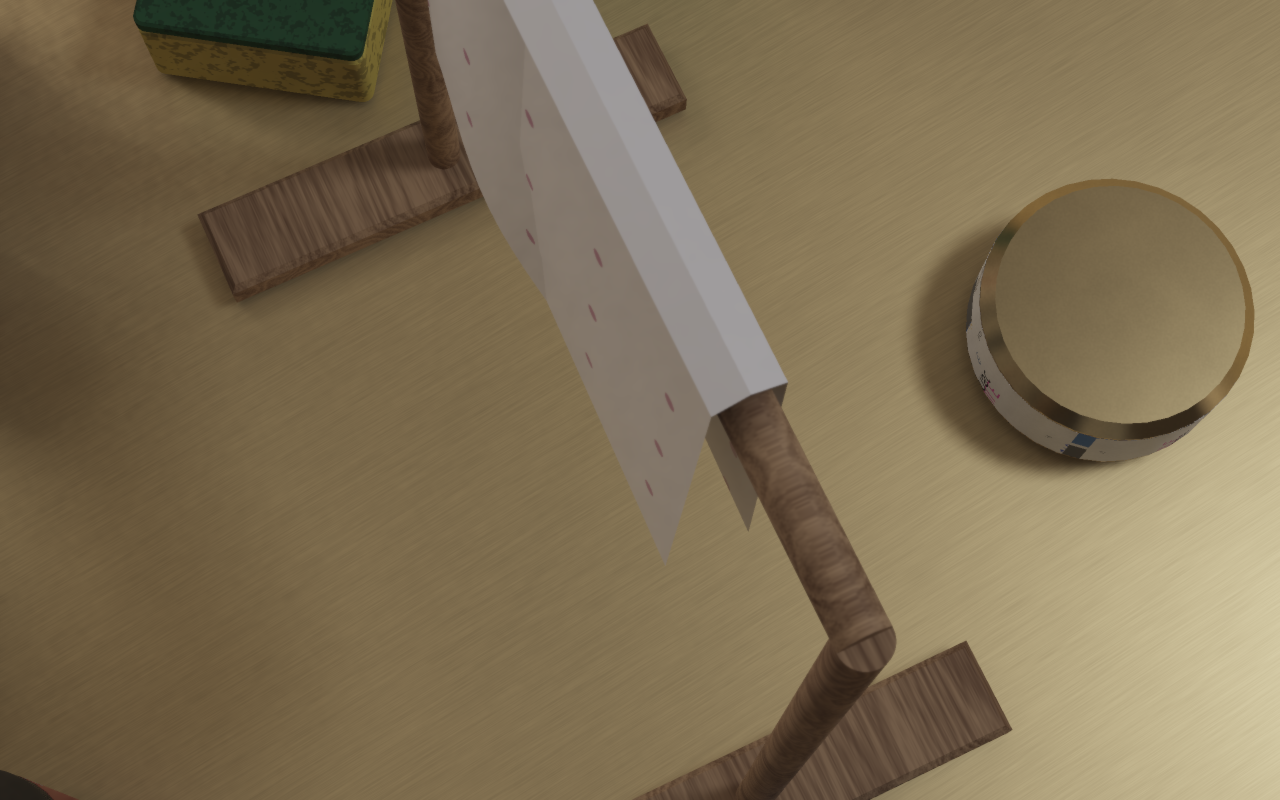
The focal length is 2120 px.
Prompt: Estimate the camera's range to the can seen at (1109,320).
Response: approx. 64.8 cm

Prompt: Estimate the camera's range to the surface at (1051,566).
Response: approx. 66.2 cm

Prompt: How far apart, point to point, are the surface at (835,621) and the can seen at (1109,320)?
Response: approx. 31.9 cm

